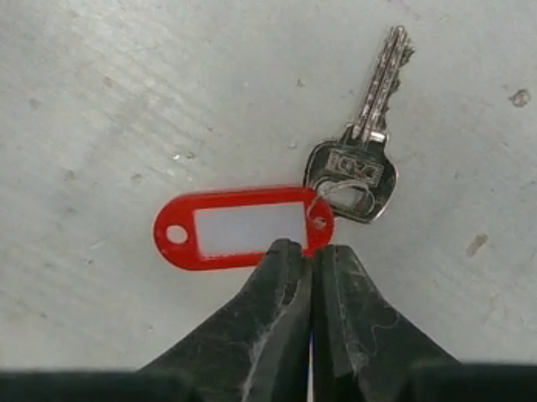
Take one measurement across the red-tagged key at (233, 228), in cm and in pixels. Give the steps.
Actual size ≈ 4.9 cm
Endpoints: (155, 235), (333, 221)
Apparent size = sqrt((333 - 155)^2 + (235 - 221)^2) = 179 px
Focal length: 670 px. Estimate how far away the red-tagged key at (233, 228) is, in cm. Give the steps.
Distance from the camera = focal length * actual size / apparent size = 670 * 4.9 / 179 = 18.3 cm
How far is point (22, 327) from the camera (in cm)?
19.1
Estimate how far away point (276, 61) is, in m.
0.174
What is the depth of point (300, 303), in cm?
10.9
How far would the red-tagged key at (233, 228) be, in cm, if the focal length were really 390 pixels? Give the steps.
Distance from the camera = focal length * actual size / apparent size = 390 * 4.9 / 179 = 10.7 cm
